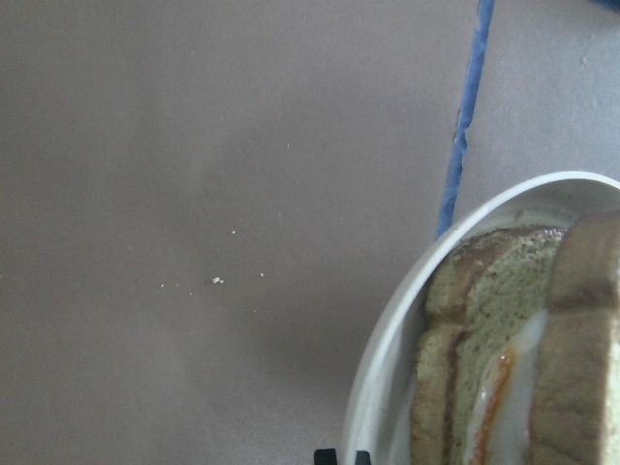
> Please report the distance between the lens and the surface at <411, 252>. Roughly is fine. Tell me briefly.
The camera sees the surface at <411, 252> at a depth of 0.25 meters.
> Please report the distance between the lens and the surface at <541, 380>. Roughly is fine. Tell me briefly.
The camera sees the surface at <541, 380> at a depth of 0.14 meters.
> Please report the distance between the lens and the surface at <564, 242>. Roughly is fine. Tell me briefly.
The camera sees the surface at <564, 242> at a depth of 0.15 meters.
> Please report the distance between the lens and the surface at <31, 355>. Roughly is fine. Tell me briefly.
The camera sees the surface at <31, 355> at a depth of 0.20 meters.
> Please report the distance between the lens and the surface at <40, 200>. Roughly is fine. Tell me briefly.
The camera sees the surface at <40, 200> at a depth of 0.19 meters.
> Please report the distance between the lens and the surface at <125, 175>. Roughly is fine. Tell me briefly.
The camera sees the surface at <125, 175> at a depth of 0.20 meters.
